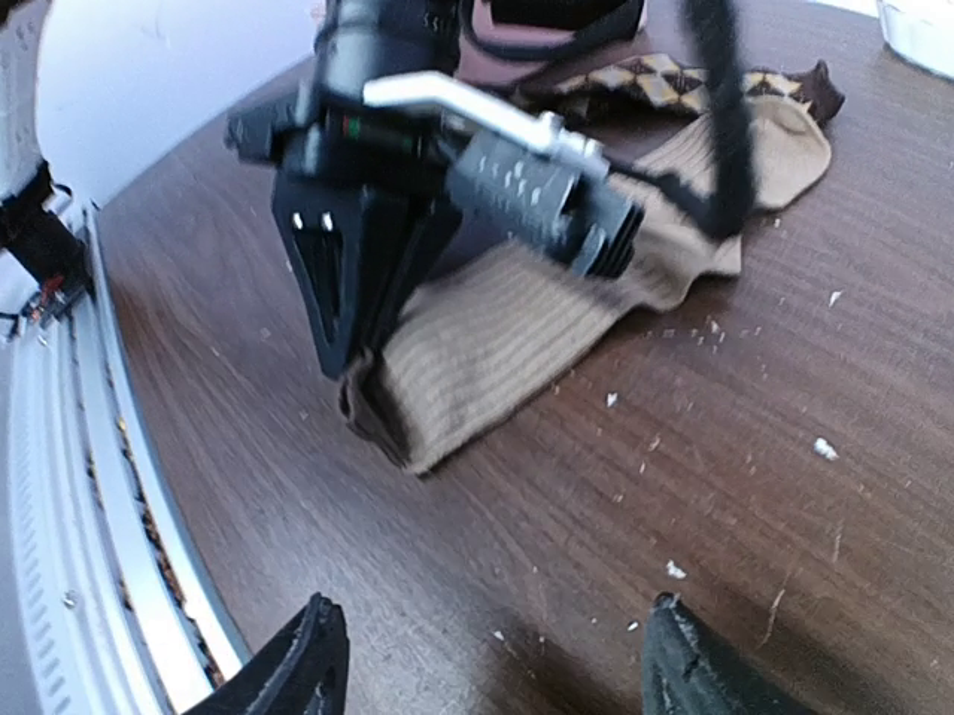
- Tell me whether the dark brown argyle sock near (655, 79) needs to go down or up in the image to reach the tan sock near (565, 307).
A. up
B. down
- B
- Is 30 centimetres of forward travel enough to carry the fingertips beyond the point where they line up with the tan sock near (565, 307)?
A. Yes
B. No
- A
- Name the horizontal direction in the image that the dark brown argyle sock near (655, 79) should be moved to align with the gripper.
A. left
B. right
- A
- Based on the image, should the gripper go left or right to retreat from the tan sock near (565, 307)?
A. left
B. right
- A
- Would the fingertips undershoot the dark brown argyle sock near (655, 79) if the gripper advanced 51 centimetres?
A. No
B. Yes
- A
